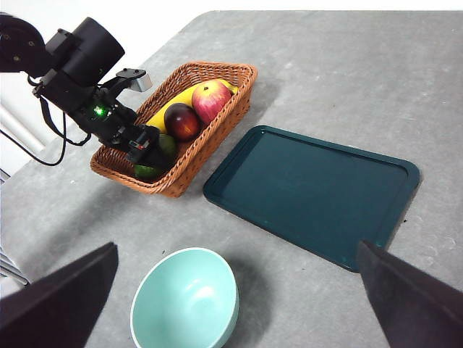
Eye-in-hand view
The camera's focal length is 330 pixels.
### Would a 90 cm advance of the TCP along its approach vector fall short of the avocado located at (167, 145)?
nope

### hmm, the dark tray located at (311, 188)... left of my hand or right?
right

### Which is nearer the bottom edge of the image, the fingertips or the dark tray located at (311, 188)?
the fingertips

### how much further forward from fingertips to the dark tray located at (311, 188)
29.9 cm

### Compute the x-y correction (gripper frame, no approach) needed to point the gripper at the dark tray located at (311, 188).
10.0 cm to the right, 10.7 cm down

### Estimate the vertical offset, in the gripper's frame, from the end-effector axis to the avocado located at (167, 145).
7.6 cm down

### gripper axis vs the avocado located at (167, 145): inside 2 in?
nope

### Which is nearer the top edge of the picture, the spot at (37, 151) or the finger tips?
the spot at (37, 151)

